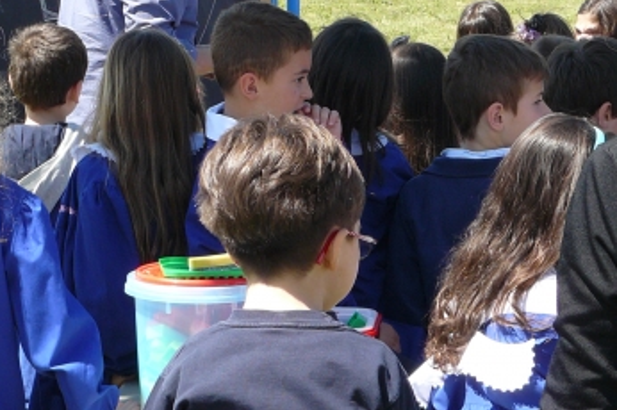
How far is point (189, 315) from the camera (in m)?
2.814
